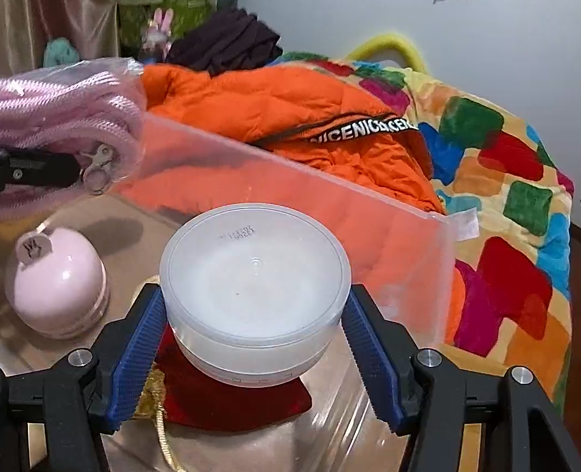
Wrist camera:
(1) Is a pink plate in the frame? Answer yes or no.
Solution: no
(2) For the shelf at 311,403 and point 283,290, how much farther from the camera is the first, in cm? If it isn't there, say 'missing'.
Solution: missing
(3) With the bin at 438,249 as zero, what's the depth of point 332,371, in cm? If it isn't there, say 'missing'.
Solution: 2.4 cm
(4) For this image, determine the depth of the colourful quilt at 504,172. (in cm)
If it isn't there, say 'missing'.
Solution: 57.6 cm
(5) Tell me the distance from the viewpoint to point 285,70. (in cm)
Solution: 32.6 cm
